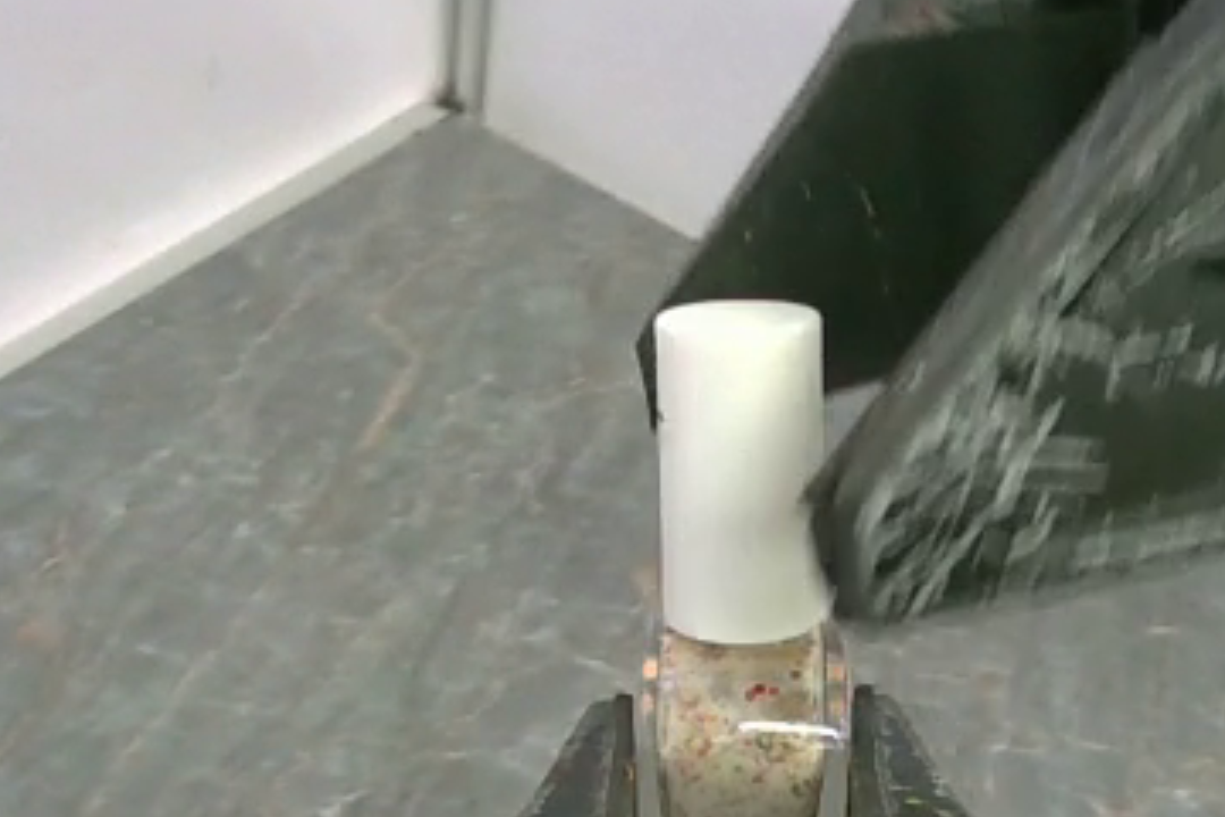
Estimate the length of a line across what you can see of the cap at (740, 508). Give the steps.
Physical size ≈ 3.1 cm
Endpoints: (737, 301), (742, 641)
Apparent size = √((742 - 737)² + (641 - 301)²) = 340 px
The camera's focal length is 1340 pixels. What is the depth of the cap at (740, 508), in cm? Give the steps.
Distance = focal length × physical size / apparent size = 1340 × 3.1 / 340 = 12.2 cm
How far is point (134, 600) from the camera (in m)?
0.619
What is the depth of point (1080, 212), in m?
0.096
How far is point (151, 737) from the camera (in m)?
0.577
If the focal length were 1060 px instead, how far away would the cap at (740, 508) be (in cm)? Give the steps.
Distance = focal length × physical size / apparent size = 1060 × 3.1 / 340 = 9.7 cm
